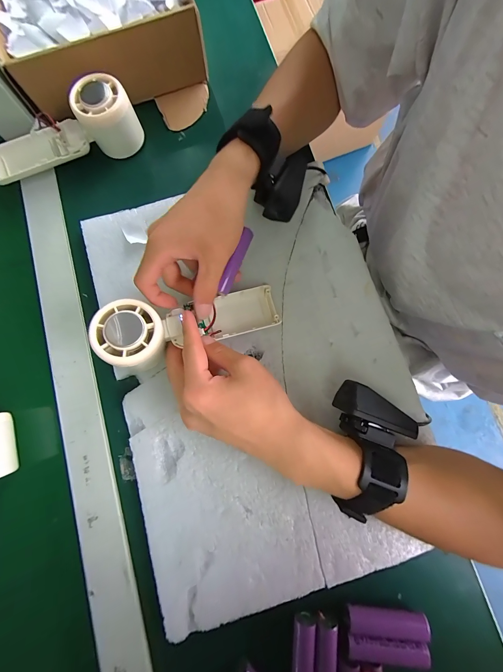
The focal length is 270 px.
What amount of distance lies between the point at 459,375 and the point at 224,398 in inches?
10.66

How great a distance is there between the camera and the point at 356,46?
228mm

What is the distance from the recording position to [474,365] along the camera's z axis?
270mm

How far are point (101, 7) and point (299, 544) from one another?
1.831 ft

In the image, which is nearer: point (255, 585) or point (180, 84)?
point (255, 585)

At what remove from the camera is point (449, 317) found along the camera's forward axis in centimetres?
24.8

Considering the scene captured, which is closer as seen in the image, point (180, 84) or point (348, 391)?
point (348, 391)

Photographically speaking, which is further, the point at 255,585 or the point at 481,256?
the point at 255,585

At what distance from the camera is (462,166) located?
0.183m

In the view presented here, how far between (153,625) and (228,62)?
0.619 metres

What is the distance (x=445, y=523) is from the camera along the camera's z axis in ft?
0.679

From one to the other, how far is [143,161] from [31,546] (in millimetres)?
642

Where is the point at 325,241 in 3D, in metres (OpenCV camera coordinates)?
(0.081, -0.105, 0.294)

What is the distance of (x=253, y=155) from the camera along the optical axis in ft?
0.725

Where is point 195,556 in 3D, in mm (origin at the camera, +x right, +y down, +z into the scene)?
(-49, 192, 249)

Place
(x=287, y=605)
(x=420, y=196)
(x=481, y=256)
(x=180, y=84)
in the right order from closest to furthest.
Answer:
(x=481, y=256) → (x=420, y=196) → (x=287, y=605) → (x=180, y=84)

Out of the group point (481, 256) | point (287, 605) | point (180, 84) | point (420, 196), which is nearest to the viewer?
point (481, 256)

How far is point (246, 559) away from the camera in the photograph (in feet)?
0.815

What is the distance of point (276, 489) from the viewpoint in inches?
10.25

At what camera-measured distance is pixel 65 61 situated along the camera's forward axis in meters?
0.262

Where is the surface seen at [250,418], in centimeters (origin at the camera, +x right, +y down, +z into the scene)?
(-0.1, 5.8, 19.9)

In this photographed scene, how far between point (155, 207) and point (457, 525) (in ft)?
1.284

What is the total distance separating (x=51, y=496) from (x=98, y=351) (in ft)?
1.684
